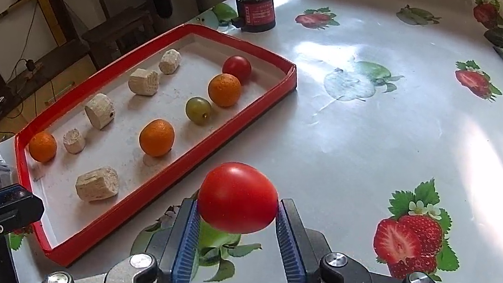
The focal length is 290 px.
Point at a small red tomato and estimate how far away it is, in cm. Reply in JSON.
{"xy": [237, 66], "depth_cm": 31.1}
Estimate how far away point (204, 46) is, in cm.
39.1
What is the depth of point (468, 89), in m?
0.26
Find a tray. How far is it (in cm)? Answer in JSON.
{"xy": [72, 224], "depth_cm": 22.4}
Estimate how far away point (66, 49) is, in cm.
168.7
